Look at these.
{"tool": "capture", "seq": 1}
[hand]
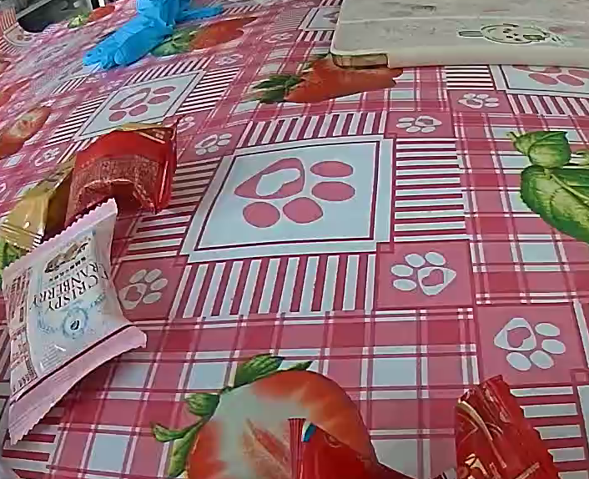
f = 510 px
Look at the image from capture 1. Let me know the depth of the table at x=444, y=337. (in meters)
Roughly 0.136m.
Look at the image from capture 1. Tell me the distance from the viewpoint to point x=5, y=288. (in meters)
Roughly 0.185m.
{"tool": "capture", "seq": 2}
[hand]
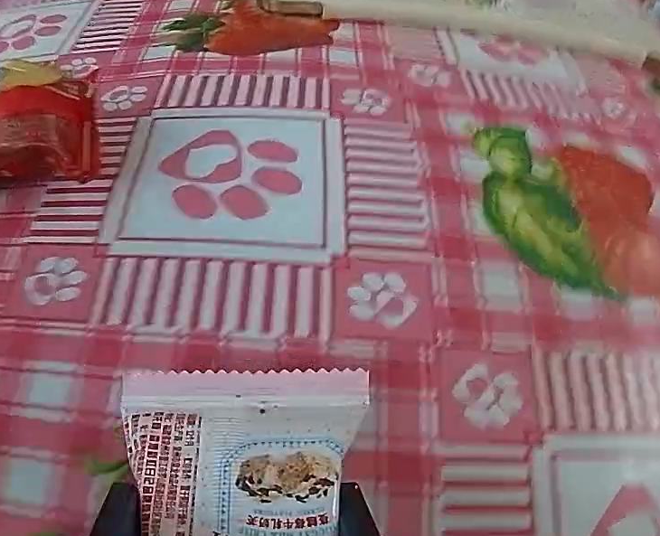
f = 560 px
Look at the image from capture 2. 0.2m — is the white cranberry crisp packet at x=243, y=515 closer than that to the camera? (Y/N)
Y.
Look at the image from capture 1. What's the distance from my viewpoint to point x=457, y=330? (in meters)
Roughly 0.137m.
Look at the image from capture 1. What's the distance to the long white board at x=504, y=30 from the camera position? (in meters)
Roughly 0.284m.
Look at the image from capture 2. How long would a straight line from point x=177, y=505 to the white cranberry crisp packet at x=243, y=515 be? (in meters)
Roughly 0.013m.
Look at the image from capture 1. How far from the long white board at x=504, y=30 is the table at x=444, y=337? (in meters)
Roughly 0.233m.
